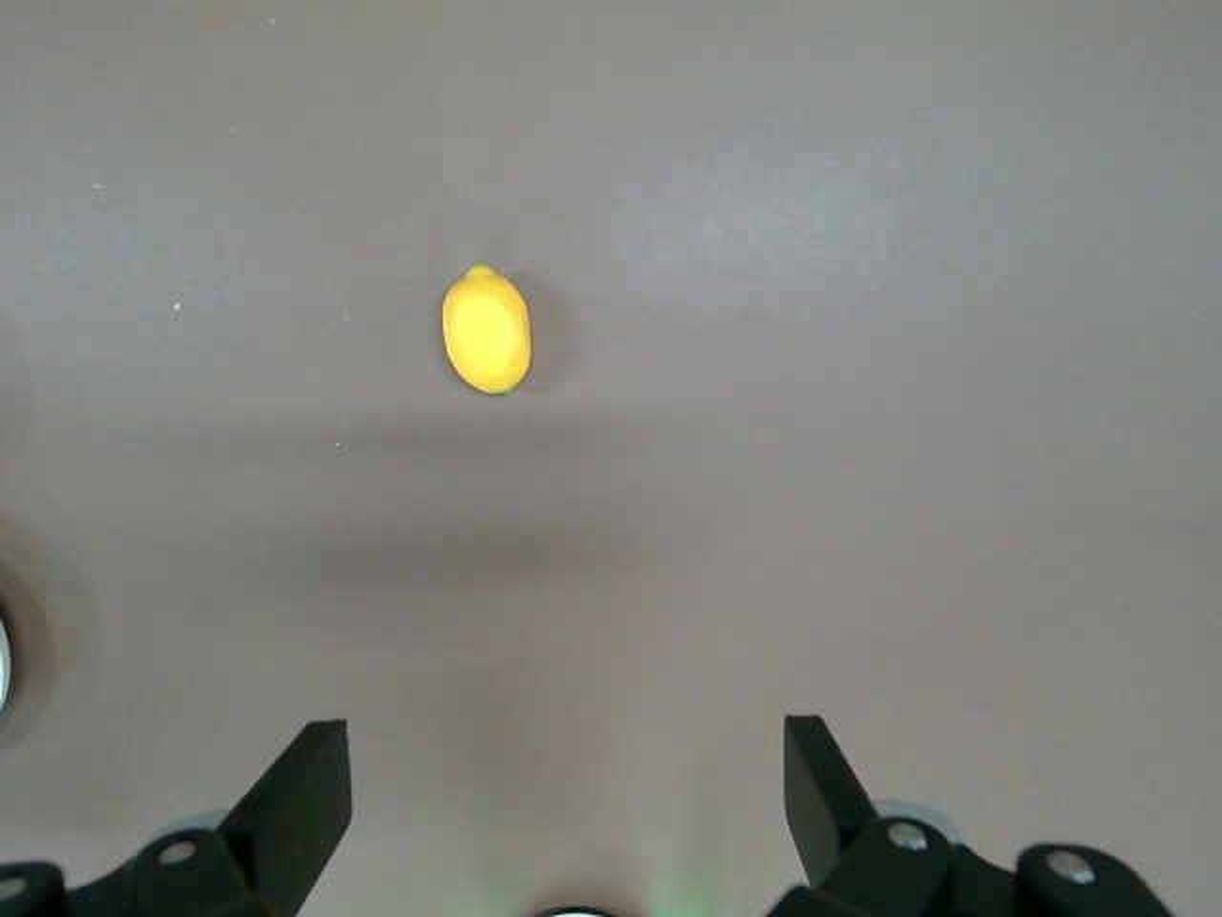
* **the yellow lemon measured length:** 88 mm
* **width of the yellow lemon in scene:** 59 mm
